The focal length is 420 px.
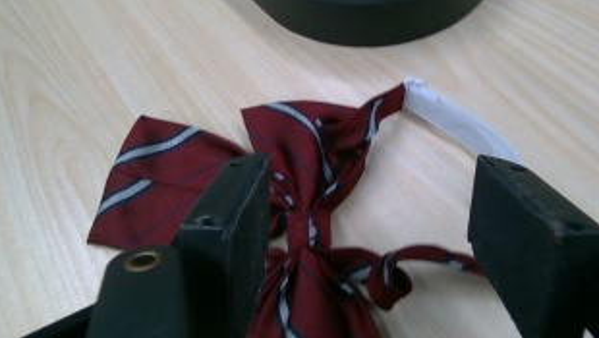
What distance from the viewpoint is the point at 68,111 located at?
22.5cm

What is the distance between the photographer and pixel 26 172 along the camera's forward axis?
21.0 centimetres

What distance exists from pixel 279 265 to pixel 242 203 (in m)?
0.087

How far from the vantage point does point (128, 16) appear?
25.3cm

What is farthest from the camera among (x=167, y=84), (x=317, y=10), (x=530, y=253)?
(x=167, y=84)

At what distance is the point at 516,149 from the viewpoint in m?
0.179

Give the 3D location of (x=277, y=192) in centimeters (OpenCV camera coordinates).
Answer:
(-0.9, 0.9, 17.4)

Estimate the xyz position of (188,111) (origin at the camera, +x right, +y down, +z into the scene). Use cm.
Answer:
(-5.5, -2.9, 21.5)

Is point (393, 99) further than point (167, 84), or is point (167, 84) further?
point (167, 84)

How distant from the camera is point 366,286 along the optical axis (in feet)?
0.519

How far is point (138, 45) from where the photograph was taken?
24.1 centimetres

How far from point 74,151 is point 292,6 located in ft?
0.425

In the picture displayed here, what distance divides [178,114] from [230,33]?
0.057 metres

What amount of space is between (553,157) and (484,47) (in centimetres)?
6.8

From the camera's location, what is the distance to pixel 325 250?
6.20 inches

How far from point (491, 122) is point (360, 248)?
0.296ft

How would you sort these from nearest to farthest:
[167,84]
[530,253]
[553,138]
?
[530,253] < [553,138] < [167,84]

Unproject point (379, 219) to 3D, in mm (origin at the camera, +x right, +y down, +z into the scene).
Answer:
(34, 21, 175)

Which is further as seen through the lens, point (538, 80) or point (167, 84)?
point (167, 84)

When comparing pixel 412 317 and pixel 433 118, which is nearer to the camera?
pixel 412 317

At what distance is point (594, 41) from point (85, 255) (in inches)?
10.26

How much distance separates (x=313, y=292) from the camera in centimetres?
15.1

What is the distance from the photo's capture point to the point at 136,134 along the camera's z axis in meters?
0.200
